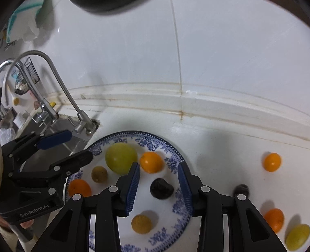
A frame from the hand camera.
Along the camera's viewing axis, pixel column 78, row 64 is 10.6 in out.
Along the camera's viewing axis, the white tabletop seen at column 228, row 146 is 7.4 in out.
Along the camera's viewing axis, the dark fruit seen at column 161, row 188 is 5.6 in out.
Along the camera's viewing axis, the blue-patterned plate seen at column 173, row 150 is 7.4 in out.
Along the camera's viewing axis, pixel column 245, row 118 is 7.9 in out.
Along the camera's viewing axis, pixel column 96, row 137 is 10.3 in out.
